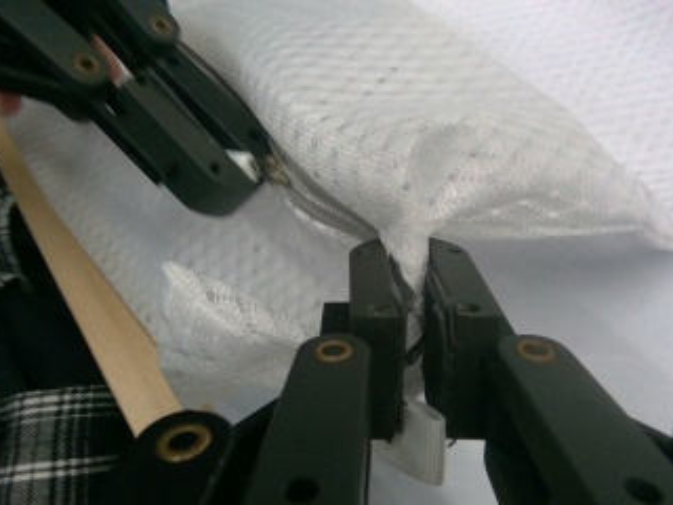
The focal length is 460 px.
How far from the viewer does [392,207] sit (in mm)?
110

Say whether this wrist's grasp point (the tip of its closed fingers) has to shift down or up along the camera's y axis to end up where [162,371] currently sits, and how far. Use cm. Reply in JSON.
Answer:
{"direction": "down", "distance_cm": 3.4}

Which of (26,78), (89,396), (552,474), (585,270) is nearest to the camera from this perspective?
(552,474)

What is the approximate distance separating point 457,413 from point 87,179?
0.655 ft

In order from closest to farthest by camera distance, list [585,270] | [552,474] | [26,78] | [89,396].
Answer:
[552,474]
[26,78]
[585,270]
[89,396]

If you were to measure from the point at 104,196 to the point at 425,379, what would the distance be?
0.574ft

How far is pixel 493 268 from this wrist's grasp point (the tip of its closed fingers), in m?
0.074

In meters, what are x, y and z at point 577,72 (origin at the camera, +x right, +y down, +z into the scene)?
(0.111, -0.083, 0.202)

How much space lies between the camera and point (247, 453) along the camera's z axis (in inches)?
2.42

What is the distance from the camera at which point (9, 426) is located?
226mm

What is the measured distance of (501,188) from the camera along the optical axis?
0.118 m

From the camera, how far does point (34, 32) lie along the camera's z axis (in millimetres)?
118

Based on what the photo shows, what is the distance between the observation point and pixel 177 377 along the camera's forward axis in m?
0.164

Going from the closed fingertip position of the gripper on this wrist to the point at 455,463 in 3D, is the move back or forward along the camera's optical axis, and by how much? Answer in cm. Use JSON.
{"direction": "forward", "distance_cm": 3.4}

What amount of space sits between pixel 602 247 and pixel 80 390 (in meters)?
0.244

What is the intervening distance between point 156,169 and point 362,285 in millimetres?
74

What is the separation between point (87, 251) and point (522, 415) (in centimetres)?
19.9

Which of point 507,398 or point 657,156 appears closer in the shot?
point 507,398

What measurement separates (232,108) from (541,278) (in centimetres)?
12.4

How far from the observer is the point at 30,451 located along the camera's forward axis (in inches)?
8.55

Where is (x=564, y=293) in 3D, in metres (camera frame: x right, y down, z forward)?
(0.084, 0.015, 0.163)

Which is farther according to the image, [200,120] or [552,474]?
[200,120]

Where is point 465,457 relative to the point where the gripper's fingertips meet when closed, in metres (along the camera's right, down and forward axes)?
(0.026, 0.058, 0.033)

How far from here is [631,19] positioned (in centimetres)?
20.7

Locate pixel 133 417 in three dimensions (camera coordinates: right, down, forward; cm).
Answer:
(-7.5, 6.1, 17.2)

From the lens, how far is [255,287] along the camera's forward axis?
0.556 ft
